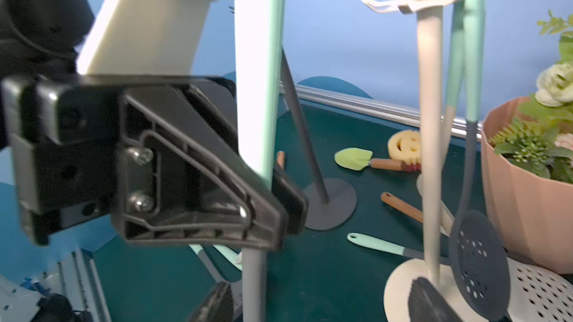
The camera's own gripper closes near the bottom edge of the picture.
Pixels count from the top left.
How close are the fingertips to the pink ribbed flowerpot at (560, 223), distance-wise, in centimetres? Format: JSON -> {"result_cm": 39.2}
